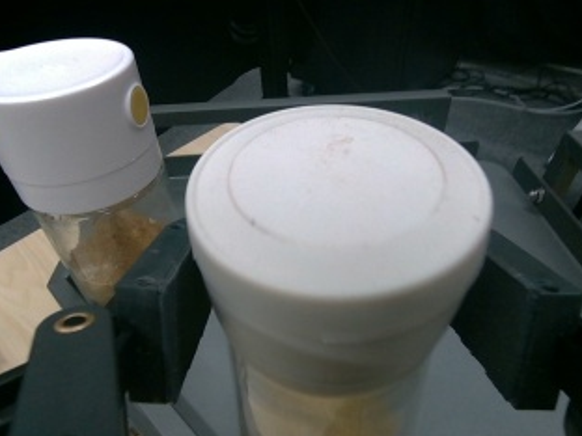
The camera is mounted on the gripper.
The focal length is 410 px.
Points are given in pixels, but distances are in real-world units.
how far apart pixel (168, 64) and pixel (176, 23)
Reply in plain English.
The Euclidean distance from pixel (168, 64) to pixel (176, 23) measures 0.13 m.

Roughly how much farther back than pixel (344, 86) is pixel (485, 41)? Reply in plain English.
From the camera, pixel (485, 41) is more distant than pixel (344, 86) by 0.47 m.

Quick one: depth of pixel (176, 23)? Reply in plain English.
The z-distance from the camera to pixel (176, 23) is 1.26 m.

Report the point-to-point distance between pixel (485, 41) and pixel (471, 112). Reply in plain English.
Measured point to point, pixel (485, 41) and pixel (471, 112) are 0.44 m apart.

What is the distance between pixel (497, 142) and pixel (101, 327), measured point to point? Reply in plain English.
From pixel (497, 142) to pixel (101, 327) it is 2.14 m.

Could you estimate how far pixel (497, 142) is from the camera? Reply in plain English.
The camera is separated from pixel (497, 142) by 1.92 m.

